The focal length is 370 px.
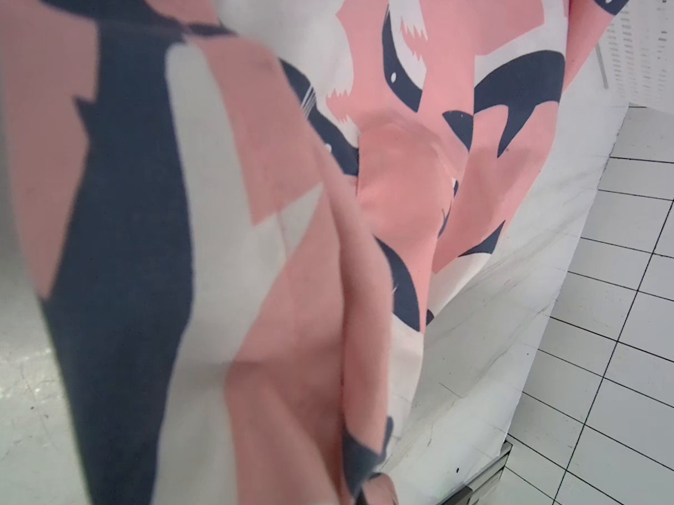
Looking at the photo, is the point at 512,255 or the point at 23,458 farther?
the point at 512,255

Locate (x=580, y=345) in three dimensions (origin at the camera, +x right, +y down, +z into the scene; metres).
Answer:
(0.403, 0.148, 0.660)

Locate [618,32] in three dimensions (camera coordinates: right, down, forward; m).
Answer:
(0.252, -0.186, 0.374)

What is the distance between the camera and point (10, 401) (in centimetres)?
10.8

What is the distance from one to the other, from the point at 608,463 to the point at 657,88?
527 millimetres

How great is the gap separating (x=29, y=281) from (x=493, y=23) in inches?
9.45

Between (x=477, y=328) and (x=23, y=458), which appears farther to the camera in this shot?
(x=477, y=328)

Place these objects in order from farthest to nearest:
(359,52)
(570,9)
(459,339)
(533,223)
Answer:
(533,223) → (459,339) → (570,9) → (359,52)

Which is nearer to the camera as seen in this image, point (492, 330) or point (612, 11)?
point (612, 11)

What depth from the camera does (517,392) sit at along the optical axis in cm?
65.2

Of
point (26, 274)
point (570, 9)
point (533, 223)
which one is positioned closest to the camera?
point (26, 274)

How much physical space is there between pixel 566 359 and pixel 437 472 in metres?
0.332

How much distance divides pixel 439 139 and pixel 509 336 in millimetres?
420

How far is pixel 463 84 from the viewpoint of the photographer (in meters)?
0.208

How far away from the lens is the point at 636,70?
1.342 ft

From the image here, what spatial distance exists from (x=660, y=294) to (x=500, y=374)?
0.275 m

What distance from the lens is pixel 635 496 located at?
60.2cm

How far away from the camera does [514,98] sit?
0.248 metres

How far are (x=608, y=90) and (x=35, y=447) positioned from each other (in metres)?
0.645

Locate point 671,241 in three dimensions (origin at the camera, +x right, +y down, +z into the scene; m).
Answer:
(0.491, -0.013, 0.605)

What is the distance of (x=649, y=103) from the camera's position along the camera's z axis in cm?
45.2

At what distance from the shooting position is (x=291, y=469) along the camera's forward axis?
0.065 meters

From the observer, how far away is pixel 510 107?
0.813ft
